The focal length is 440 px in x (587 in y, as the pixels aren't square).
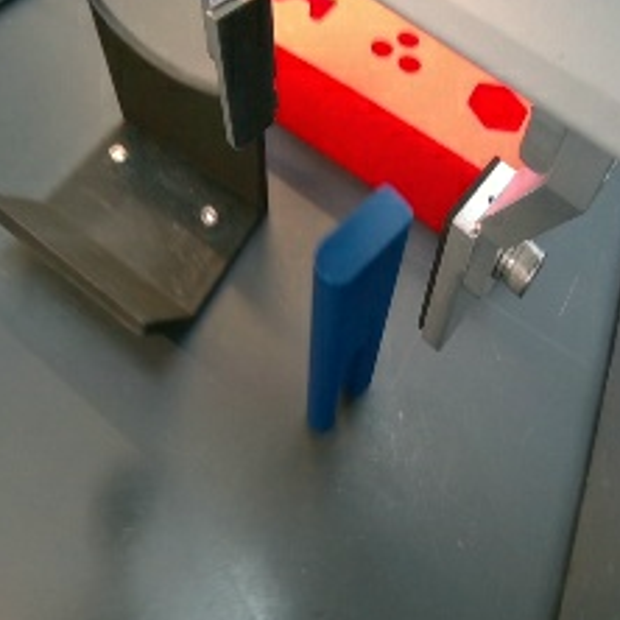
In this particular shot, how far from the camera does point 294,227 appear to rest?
0.912 ft

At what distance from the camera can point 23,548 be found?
0.657 feet

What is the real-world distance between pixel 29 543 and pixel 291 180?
208mm

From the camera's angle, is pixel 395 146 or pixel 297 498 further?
pixel 395 146

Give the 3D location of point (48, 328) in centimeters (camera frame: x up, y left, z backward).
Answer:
(-0.8, 14.6, -24.5)

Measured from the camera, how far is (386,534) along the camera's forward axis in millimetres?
206

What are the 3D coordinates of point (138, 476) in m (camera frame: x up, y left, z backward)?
(-0.061, 0.084, -0.214)

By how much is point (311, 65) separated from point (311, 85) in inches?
0.41

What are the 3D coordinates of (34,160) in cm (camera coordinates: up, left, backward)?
(7.7, 18.8, -29.5)

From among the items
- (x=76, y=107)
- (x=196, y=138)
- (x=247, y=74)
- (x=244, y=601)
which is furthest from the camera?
(x=76, y=107)

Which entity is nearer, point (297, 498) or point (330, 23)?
point (297, 498)

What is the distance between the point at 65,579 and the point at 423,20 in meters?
0.218

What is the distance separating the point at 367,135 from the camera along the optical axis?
27.0 centimetres

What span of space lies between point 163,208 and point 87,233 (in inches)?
1.79

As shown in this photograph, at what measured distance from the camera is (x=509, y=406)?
0.764 ft

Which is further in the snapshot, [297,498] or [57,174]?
[57,174]

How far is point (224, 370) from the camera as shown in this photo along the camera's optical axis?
0.780 feet

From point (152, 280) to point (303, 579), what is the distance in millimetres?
146

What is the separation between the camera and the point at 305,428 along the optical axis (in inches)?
8.89

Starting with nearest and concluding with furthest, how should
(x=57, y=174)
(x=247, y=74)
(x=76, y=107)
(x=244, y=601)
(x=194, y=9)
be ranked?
(x=247, y=74), (x=244, y=601), (x=57, y=174), (x=76, y=107), (x=194, y=9)

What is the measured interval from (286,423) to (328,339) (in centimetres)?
7.6

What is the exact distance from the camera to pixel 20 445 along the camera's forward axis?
0.218m

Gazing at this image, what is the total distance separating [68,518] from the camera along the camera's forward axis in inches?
8.10
